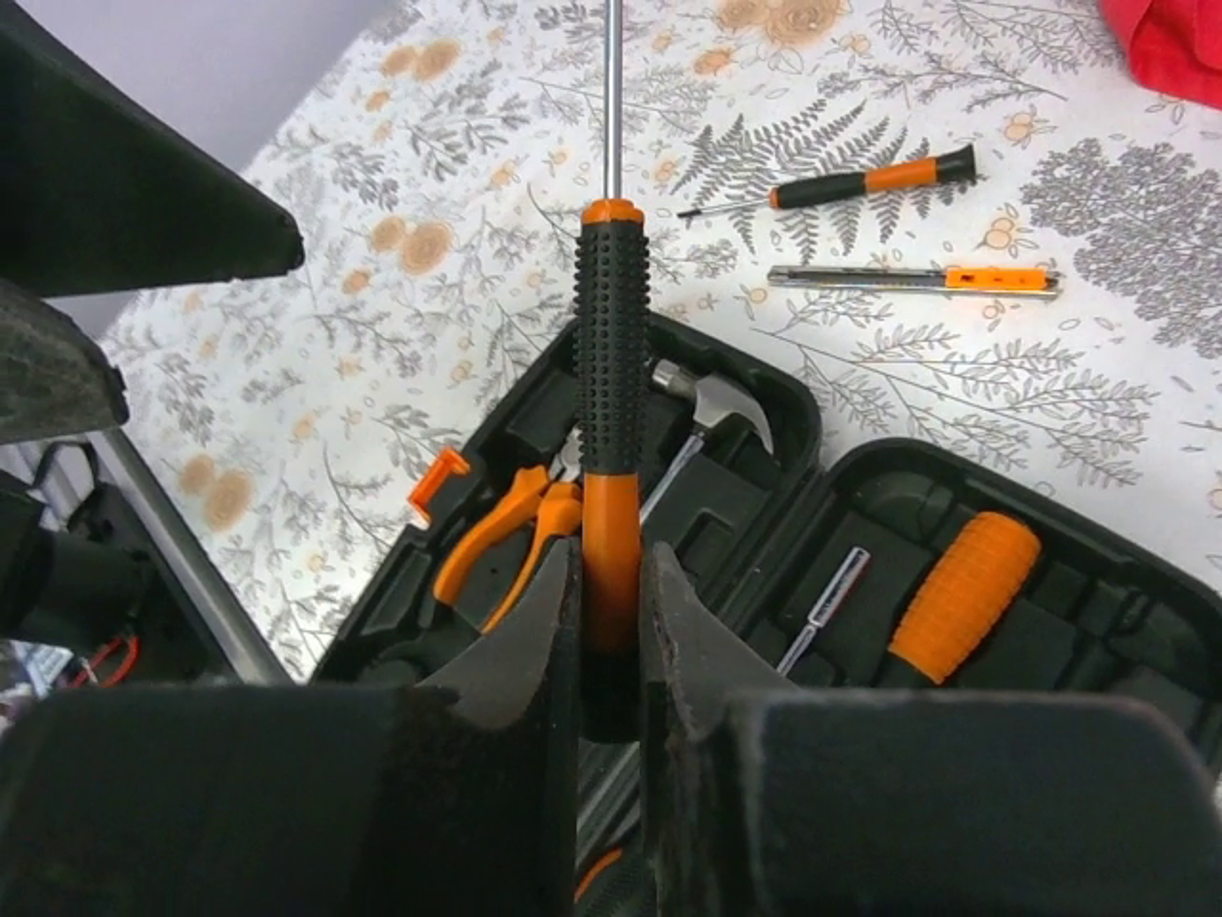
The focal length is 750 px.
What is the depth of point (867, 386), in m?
0.328
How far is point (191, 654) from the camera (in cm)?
41.6
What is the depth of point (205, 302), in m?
0.556
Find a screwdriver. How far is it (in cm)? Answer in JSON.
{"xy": [613, 247], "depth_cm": 12.3}
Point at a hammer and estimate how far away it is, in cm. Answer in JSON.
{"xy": [718, 400], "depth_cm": 32.5}
